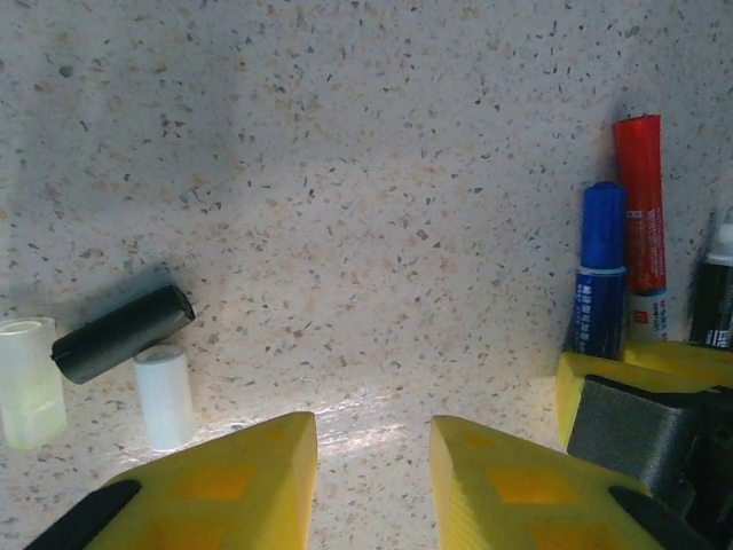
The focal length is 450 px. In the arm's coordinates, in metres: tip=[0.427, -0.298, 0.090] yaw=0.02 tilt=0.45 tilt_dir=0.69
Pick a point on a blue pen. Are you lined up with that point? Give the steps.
Blue pen: pixel (597, 335)
Going straight down, the gripper lands at: (301, 332)
Gap right in the image ≈ 0.121 m
Gap up in the image ≈ -0.010 m
Image right, in the arm's axes = (cos(yaw), sin(yaw)) = (cos(0.02), sin(0.02)) = (1.000, 0.020)
Image up, in the arm's axes = (-sin(yaw), cos(yaw)) = (-0.020, 1.000)
Move = gap right × image right + gap up × image up = 0.121 × (1.000, 0.020) + (-0.010) × (-0.020, 1.000) = (0.121, -0.008) m
Goal = tip + move = (0.427, -0.298) + (0.121, -0.008) = (0.548, -0.306) m
Distance to move = √(0.121² + (-0.008)²) = 0.121 m
Lined up (within 0.02 m)? 0.121 ≥ 0.02, so no
